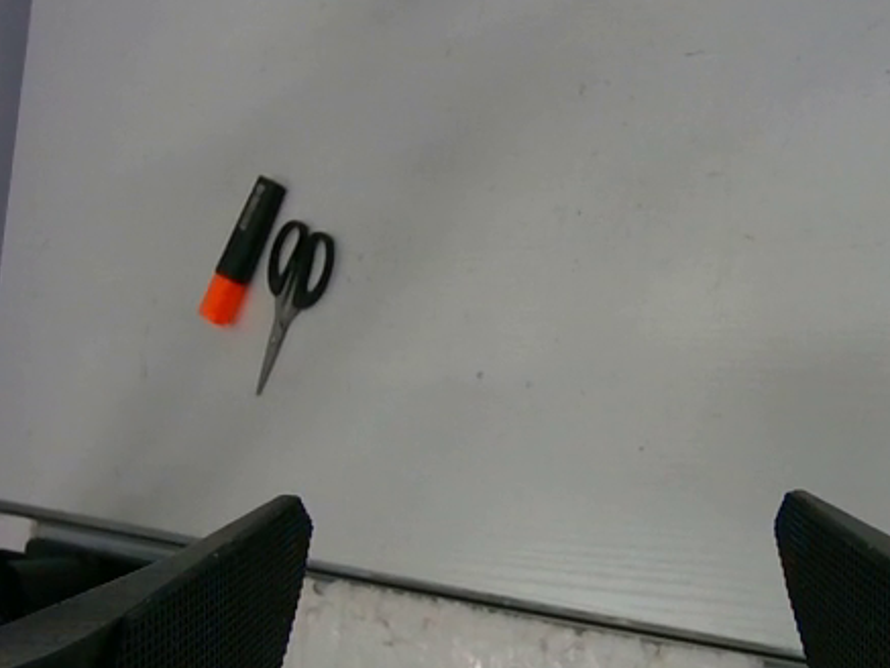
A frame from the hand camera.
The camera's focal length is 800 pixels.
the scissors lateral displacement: Left by 17 centimeters
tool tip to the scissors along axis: 32 centimeters
